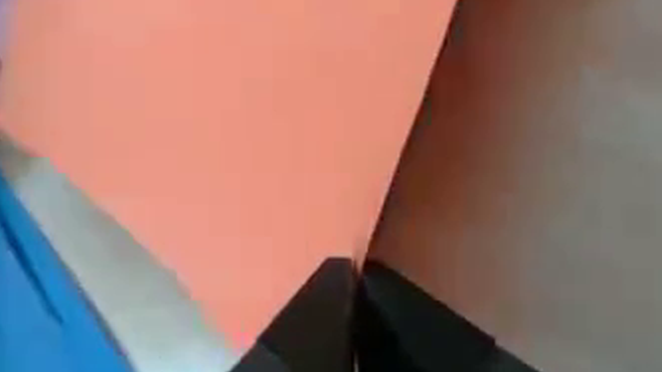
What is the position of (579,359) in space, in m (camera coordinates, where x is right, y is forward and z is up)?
(0.039, 0.102, -0.027)

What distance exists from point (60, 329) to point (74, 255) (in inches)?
1.36

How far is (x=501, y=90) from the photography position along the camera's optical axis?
0.361ft

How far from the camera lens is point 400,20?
127 mm

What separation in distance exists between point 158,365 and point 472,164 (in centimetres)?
13.2

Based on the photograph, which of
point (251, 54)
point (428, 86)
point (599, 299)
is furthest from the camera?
point (251, 54)

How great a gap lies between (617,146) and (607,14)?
0.064ft

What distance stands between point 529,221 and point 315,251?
0.052 metres

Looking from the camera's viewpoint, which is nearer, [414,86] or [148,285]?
[414,86]

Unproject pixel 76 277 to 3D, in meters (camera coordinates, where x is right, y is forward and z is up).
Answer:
(-0.098, 0.242, -0.035)

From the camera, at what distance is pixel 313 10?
14.5 cm

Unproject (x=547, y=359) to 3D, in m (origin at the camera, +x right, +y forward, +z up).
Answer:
(0.035, 0.106, -0.028)

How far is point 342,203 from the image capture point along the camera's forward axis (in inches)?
5.44

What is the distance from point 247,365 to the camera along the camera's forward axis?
6.7 cm

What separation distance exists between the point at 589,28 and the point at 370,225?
56 millimetres

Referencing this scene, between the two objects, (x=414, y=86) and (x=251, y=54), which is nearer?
(x=414, y=86)

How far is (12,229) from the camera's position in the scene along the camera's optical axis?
292 mm

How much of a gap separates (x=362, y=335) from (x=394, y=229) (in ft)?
0.131

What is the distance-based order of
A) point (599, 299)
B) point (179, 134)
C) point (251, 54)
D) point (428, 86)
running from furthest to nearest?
point (179, 134) > point (251, 54) > point (428, 86) > point (599, 299)

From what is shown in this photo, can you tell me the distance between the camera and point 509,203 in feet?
0.360

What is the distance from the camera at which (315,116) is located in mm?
145

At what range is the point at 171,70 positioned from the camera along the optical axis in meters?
0.185
